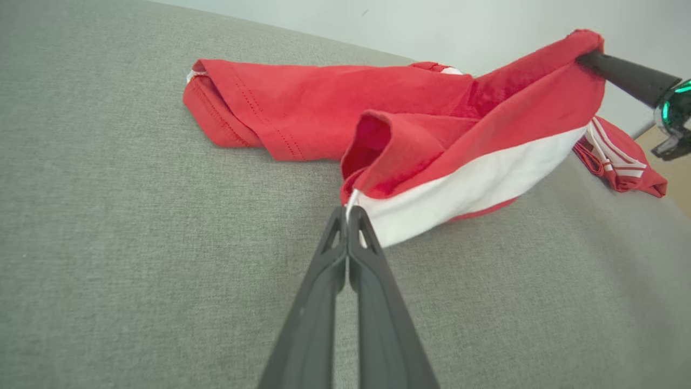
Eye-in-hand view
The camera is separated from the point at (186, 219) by 143 mm.
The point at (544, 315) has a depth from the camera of 188 mm.
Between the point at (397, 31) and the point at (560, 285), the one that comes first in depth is the point at (560, 285).
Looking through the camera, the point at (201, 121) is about 172 mm away.
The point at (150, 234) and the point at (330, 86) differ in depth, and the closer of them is the point at (150, 234).
